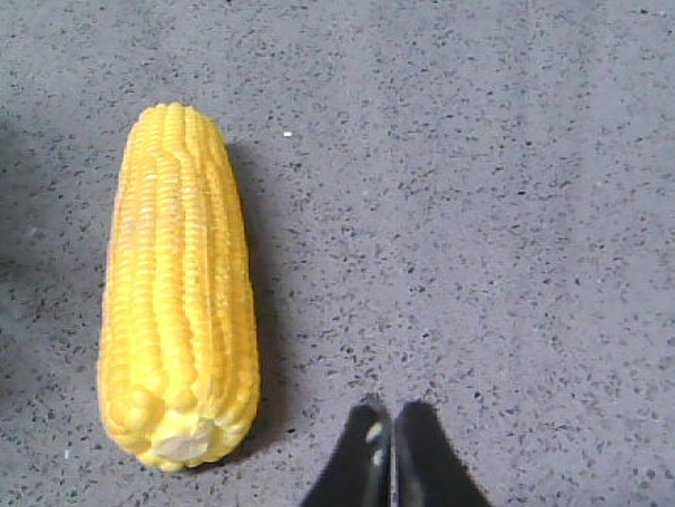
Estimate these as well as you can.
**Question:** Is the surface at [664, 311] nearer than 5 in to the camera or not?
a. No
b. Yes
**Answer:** a

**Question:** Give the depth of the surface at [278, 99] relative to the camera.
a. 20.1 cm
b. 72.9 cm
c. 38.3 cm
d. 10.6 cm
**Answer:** c

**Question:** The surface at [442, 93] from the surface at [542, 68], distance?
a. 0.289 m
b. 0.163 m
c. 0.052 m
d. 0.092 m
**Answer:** c

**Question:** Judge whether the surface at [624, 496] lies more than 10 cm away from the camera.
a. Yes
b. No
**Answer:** a

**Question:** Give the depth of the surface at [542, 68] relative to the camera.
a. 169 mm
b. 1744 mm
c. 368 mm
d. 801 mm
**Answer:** c

